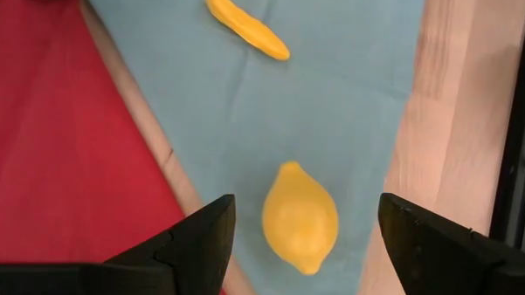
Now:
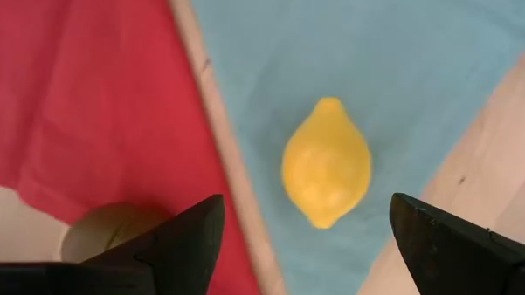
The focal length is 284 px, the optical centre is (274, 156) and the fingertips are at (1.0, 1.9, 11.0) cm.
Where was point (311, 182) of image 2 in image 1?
[294, 233]
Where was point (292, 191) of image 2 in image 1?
[278, 247]
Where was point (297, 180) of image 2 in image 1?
[280, 234]
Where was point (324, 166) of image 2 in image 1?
[301, 215]
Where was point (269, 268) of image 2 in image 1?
out of view
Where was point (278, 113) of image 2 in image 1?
[244, 183]
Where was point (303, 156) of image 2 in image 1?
[281, 212]
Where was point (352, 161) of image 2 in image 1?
[321, 206]
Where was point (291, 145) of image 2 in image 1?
[267, 205]
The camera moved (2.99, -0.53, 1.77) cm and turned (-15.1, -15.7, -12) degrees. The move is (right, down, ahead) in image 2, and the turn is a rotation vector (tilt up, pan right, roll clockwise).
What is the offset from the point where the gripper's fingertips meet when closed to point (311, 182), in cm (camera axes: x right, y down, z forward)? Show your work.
In image 1: (294, 233)
Lens distortion: small
With the camera's turn undone = (294, 233) rotated by (15.1, 15.7, 12) degrees = (364, 169)
Disparity in x = 364 - 311 = 53 px
Pixels from centre = 364 - 274 = 90 px
Depth = (focal length * move right - pixels from centre * move ahead) / disparity = (284 * 2.99 - 90 * 1.77) / 53 = (849.16 - 159.3) / 53 = 689.86 / 53 = 13.0 cm
Right of the camera = (x - centre x) * depth / focal length = (311 - 274) * 13.0 / 284 = 1.7 cm
Down from the camera = (y - centre y) * depth / focal length = (182 - 156) * 13.0 / 284 = 1.2 cm
From the fingertips = (right, down, depth) - fingertips = (1.7, 1.2, 13.0) - (1.0, 1.9, 11.0) = (0.7, -0.7, 2.0) cm
Would the fingertips close on that exact spot? no
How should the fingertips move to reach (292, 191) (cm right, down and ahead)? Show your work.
In image 1: (278, 247)
Lens distortion: small
With the camera's turn undone = (278, 247) rotated by (15.1, 15.7, 12) degrees = (344, 178)
Disparity in x = 344 - 292 = 52 px
Pixels from centre = 344 - 274 = 70 px
Depth = (focal length * move right - pixels from centre * move ahead) / disparity = (284 * 2.99 - 70 * 1.77) / 52 = (849.16 - 123.9) / 52 = 725.26 / 52 = 13.9 cm
Right of the camera = (x - centre x) * depth / focal length = (292 - 274) * 13.9 / 284 = 0.9 cm
Down from the camera = (y - centre y) * depth / focal length = (191 - 156) * 13.9 / 284 = 1.7 cm
From the fingertips = (right, down, depth) - fingertips = (0.9, 1.7, 13.9) - (1.0, 1.9, 11.0) = (-0.1, -0.2, 2.9) cm
Would the fingertips close on that exact spot? no
